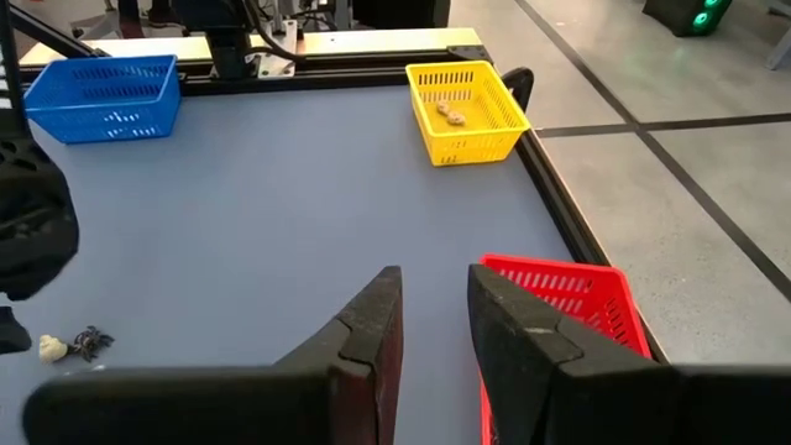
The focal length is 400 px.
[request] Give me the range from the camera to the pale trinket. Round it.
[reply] 30 centimetres
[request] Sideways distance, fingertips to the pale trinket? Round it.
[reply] left 27 centimetres
